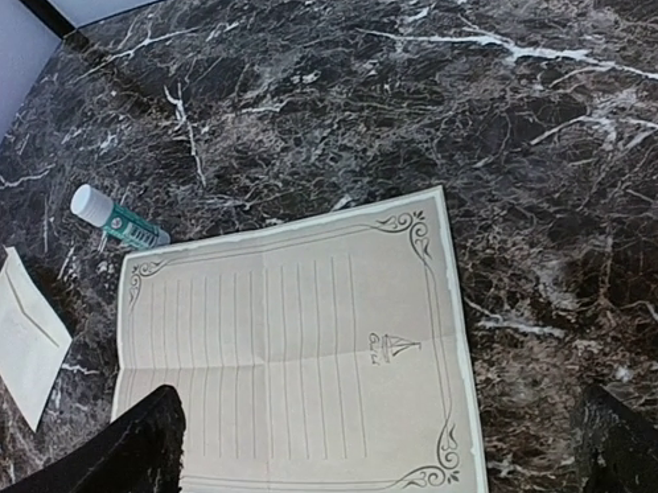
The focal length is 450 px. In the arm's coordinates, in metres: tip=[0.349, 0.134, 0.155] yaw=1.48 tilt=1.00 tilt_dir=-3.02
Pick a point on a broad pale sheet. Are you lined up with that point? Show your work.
Broad pale sheet: pixel (307, 339)
Going straight down, the gripper lands at: (465, 417)
Error right in the picture ≈ -0.095 m
Error up in the picture ≈ 0.050 m
Picture right, in the arm's axes = (cos(yaw), sin(yaw)) = (cos(1.48), sin(1.48)) = (0.091, 0.996)
Picture up, in the arm's axes = (-sin(yaw), cos(yaw)) = (-0.996, 0.091)
Move = error right × picture right + error up × picture up = -0.095 × (0.091, 0.996) + 0.050 × (-0.996, 0.091) = (-0.058, -0.090) m
Goal = tip + move = (0.349, 0.134) + (-0.058, -0.090) = (0.291, 0.044) m
Length of the move = √((-0.058)² + (-0.090)²) = 0.107 m
Lined up (within 0.02 m)? 0.107 ≥ 0.02, so no
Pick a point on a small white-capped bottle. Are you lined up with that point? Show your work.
Small white-capped bottle: pixel (93, 206)
Going straight down, the gripper lands at: (465, 417)
Error right in the picture ≈ -0.229 m
Error up in the picture ≈ 0.123 m
Picture right, in the arm's axes = (cos(yaw), sin(yaw)) = (cos(1.48), sin(1.48)) = (0.091, 0.996)
Picture up, in the arm's axes = (-sin(yaw), cos(yaw)) = (-0.996, 0.091)
Move = error right × picture right + error up × picture up = -0.229 × (0.091, 0.996) + 0.123 × (-0.996, 0.091) = (-0.143, -0.217) m
Goal = tip + move = (0.349, 0.134) + (-0.143, -0.217) = (0.206, -0.083) m
Length of the move = √((-0.143)² + (-0.217)²) = 0.260 m
Lined up (within 0.02 m)? 0.260 ≥ 0.02, so no
